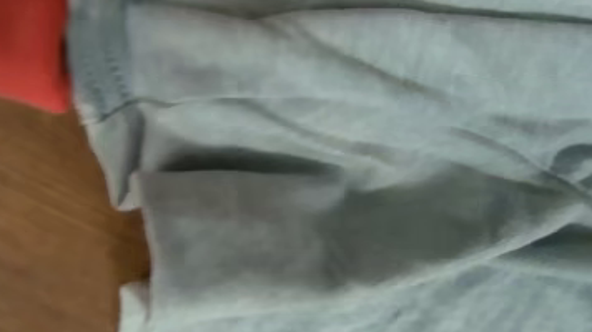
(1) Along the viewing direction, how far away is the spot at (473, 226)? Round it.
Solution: about 18 centimetres
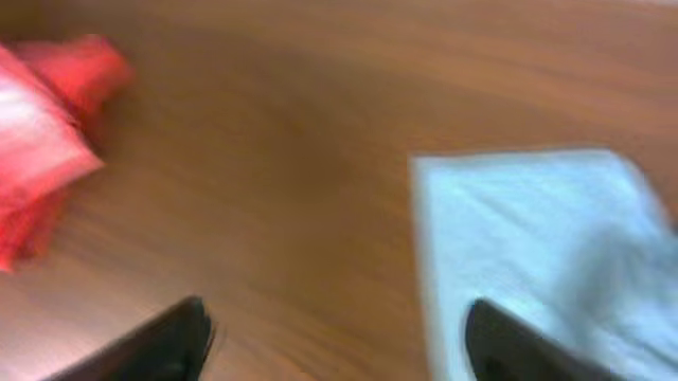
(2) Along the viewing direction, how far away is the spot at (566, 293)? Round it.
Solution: about 24 centimetres
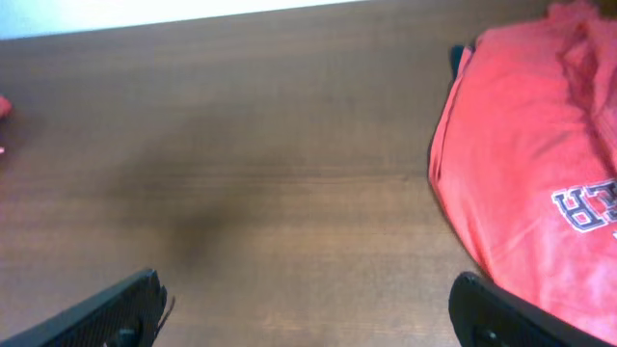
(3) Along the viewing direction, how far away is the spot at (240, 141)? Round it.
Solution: about 48 centimetres
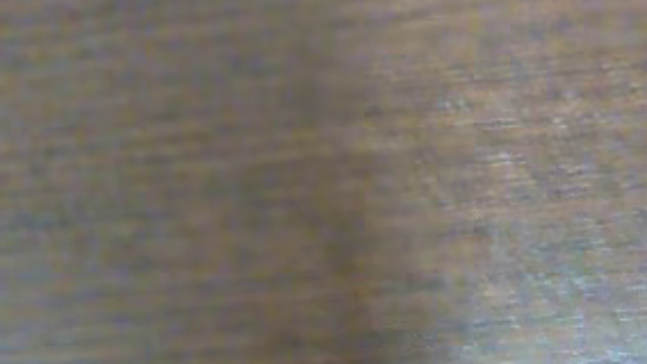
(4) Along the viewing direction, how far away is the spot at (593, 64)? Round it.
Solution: about 10 centimetres
